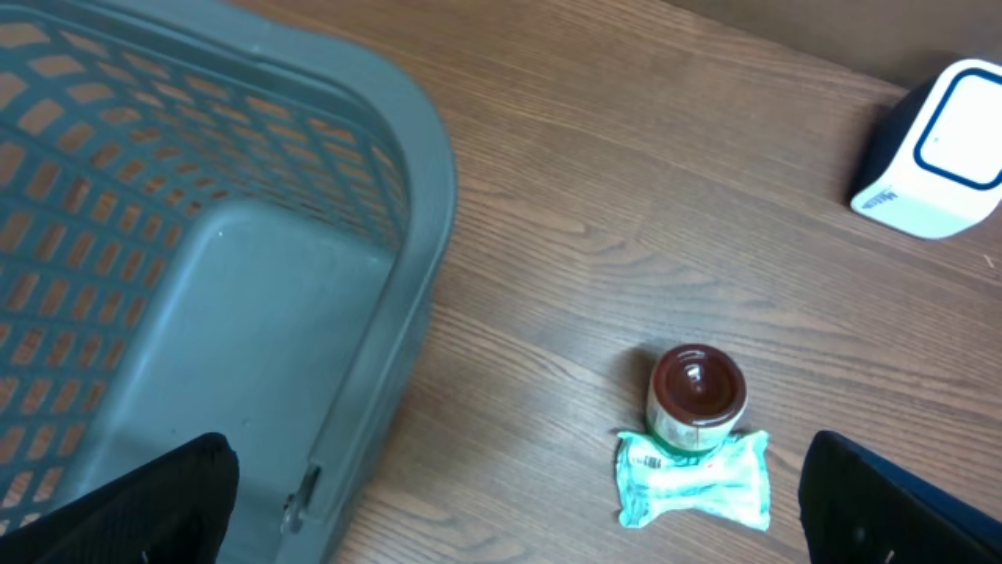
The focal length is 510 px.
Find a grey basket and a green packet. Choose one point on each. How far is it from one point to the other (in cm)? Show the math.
Grey basket: pixel (227, 173), depth ≈ 39.8 cm
Green packet: pixel (714, 483), depth ≈ 40.8 cm
Gap in the image plane ≈ 46.0 cm
Depth gap = 40.8 - 39.8 = 1.0 cm
Straight-line distance = √(gap in the image plane² + depth gap²) = √(46.0² + 1.0²) = 46.0 cm
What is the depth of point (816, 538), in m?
0.089
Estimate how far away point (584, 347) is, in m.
0.459
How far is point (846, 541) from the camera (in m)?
0.081
